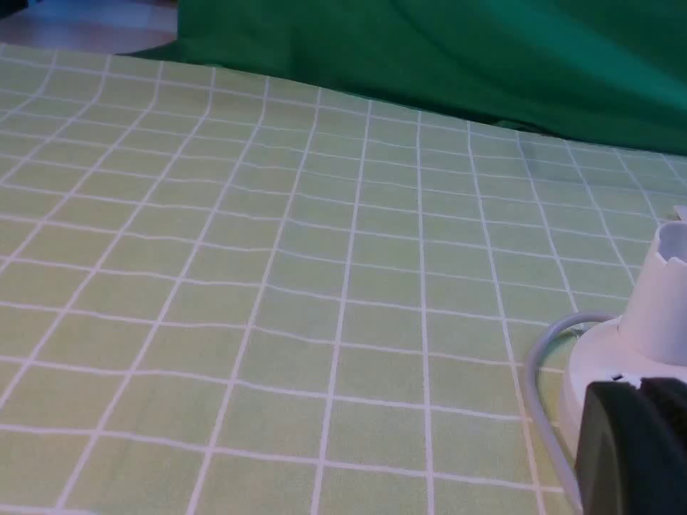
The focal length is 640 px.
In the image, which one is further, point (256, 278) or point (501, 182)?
point (501, 182)

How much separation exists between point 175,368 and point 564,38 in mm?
447

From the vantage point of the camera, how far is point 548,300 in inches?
15.61

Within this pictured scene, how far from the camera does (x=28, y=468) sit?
27.2cm

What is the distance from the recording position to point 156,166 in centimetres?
50.1

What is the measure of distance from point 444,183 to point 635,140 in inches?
8.64

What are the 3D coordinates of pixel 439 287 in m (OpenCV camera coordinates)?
(0.059, 0.019, 0.399)

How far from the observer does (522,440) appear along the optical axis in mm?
300

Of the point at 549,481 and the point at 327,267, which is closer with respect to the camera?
the point at 549,481

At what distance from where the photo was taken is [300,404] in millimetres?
311

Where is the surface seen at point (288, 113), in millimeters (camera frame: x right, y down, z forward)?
(-50, -134, 608)

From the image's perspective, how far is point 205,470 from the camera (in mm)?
276

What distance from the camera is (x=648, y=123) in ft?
1.947

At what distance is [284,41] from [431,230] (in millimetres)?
286

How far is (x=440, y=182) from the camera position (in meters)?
0.522

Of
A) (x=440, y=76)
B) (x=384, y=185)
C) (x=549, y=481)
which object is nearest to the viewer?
(x=549, y=481)

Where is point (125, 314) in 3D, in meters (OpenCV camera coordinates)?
(-0.116, 0.031, 0.356)

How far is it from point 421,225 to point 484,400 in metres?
0.171

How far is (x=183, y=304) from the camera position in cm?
36.7

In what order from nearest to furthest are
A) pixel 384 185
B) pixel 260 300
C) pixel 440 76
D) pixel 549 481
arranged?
pixel 549 481
pixel 260 300
pixel 384 185
pixel 440 76

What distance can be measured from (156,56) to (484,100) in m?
0.338

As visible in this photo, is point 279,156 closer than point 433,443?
No

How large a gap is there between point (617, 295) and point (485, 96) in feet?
0.911
